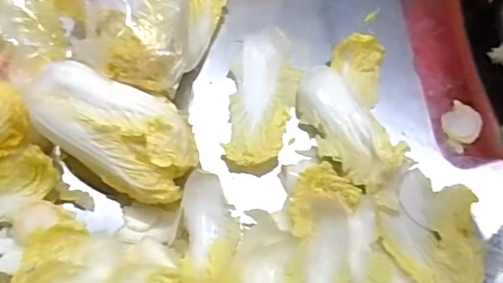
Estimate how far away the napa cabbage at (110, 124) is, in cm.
44.1
